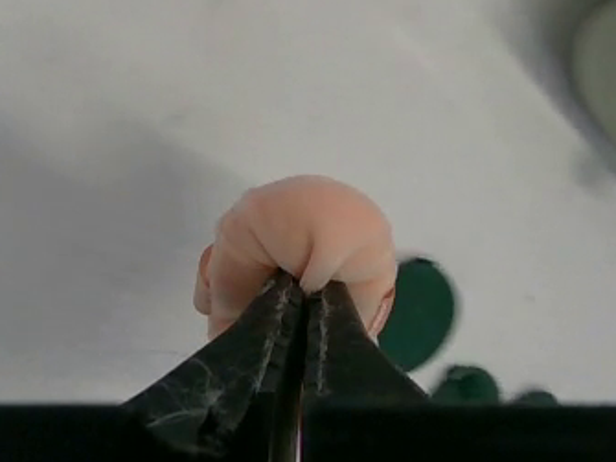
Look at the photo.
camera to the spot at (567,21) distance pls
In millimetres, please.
322 mm
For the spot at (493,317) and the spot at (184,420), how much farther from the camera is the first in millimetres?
270 mm
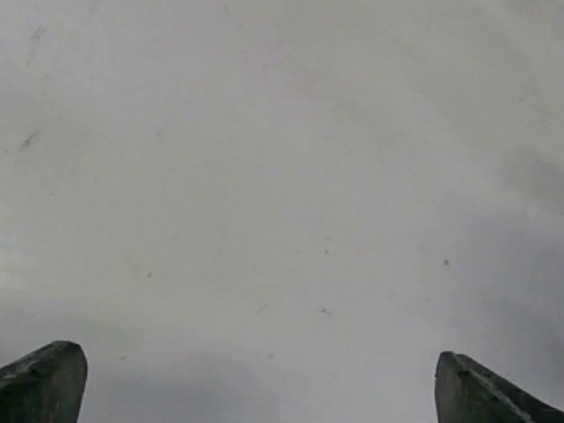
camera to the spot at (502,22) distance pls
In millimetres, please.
377 mm
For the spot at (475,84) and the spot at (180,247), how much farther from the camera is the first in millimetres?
95 mm
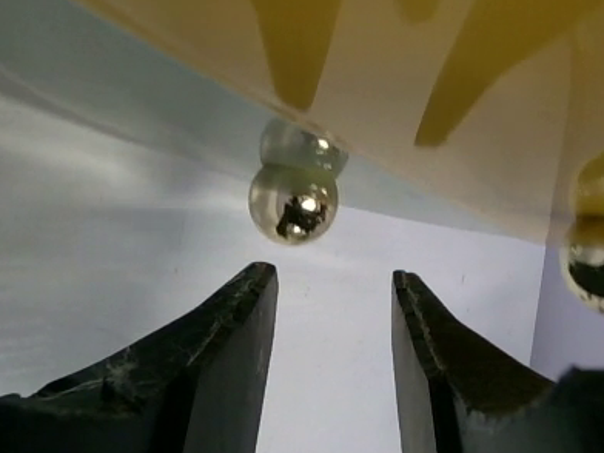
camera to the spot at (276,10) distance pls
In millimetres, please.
69 mm
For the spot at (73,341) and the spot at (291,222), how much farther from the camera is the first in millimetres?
25 mm
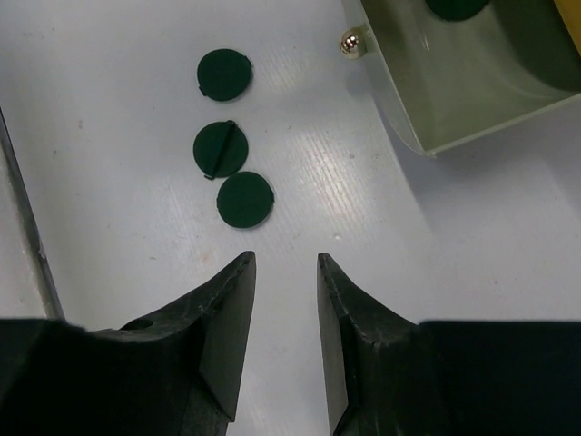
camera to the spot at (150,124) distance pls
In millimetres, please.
353 mm
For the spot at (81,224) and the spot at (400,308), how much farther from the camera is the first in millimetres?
60 mm
